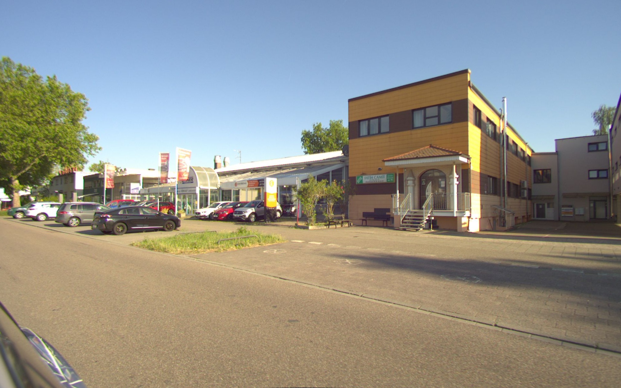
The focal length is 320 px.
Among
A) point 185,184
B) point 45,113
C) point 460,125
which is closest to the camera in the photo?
point 460,125

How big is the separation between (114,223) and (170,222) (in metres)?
3.01

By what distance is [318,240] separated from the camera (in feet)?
39.0

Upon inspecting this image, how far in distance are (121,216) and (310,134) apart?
62389 millimetres

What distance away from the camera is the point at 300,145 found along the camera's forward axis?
73869 mm

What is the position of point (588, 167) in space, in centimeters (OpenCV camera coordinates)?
(3173, -275, 3620)

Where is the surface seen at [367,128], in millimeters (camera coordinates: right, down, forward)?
(4338, -4412, 22690)

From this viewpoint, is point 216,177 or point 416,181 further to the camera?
point 216,177

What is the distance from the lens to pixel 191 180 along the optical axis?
31.8 metres

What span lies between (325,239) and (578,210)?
38737 mm

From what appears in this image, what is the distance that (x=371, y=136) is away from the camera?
22.3 m

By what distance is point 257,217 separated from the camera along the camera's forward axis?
25.5 metres

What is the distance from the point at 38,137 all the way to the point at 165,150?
20.4 m

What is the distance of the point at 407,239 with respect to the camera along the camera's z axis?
12.2 metres

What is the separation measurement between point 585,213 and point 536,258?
3802 centimetres

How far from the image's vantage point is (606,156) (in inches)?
1388

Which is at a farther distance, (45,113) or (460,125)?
(45,113)

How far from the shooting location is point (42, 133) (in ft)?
129

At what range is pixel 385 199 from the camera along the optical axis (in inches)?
847

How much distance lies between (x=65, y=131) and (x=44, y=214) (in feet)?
48.4

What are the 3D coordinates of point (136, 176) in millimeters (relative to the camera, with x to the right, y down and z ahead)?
(-24489, -2311, 46687)

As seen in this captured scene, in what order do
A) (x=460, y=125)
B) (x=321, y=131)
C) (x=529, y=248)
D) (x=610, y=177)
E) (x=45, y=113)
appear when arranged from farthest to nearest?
(x=321, y=131), (x=45, y=113), (x=610, y=177), (x=460, y=125), (x=529, y=248)

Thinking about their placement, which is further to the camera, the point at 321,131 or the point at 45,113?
the point at 321,131
